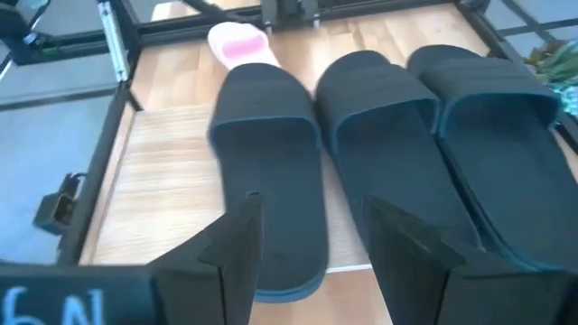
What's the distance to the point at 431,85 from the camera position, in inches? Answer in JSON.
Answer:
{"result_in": 10.0}
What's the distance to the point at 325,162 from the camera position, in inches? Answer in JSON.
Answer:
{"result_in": 10.5}
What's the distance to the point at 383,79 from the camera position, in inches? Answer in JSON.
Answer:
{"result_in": 10.2}
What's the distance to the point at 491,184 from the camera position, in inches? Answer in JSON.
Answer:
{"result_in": 8.6}
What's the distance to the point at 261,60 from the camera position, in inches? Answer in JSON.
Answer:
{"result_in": 22.4}
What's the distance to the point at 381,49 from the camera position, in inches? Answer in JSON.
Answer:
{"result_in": 22.8}
